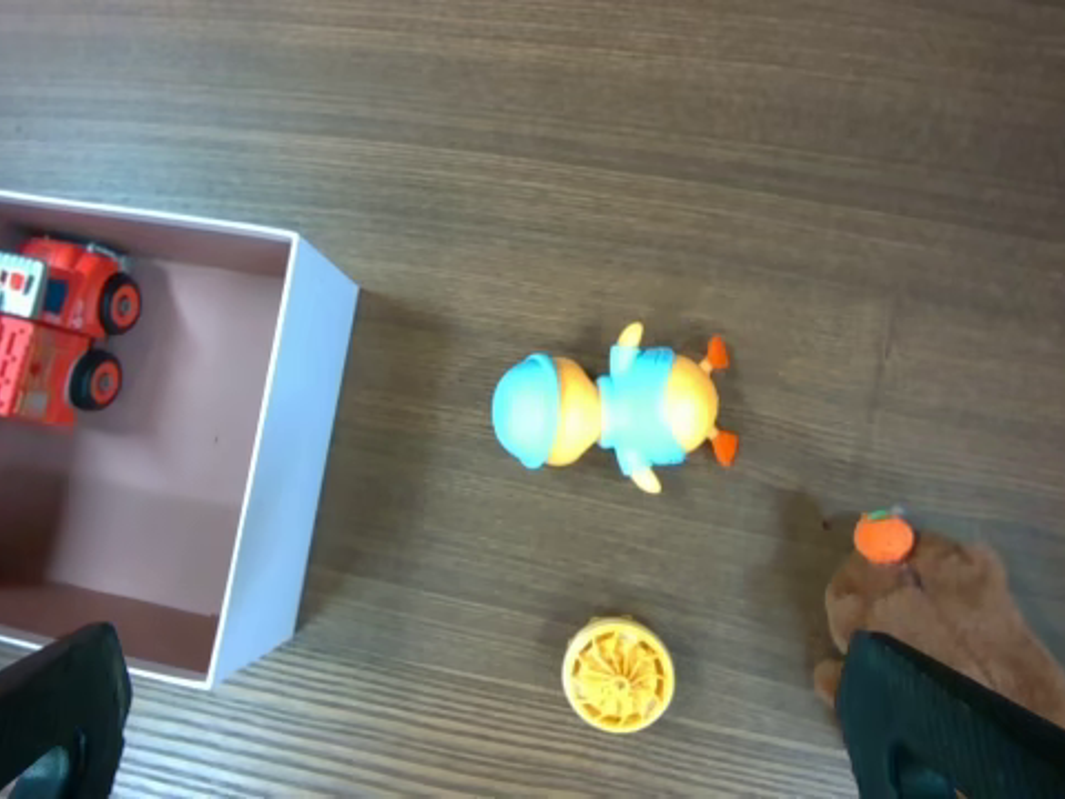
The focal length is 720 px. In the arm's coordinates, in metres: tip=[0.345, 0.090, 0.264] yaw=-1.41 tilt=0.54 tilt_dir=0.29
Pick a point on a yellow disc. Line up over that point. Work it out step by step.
Yellow disc: at (620, 680)
Going straight down, the gripper lands at: (532, 524)
Error right in the image ≈ 0.040 m
Error up in the image ≈ -0.069 m
Image right, in the arm's axes = (cos(yaw), sin(yaw)) = (cos(-1.41), sin(-1.41)) = (0.160, -0.987)
Image up, in the arm's axes = (-sin(yaw), cos(yaw)) = (0.987, 0.160)
Move = error right · image right + error up · image up = 0.040 · (0.160, -0.987) + (-0.069) · (0.987, 0.160) = (-0.062, -0.051) m
Goal = tip + move = (0.345, 0.090) + (-0.062, -0.051) = (0.283, 0.039) m
Length of the move = √((-0.062)² + (-0.051)²) = 0.080 m
Already lined up (within 0.02 m)? 0.080 ≥ 0.02, so no
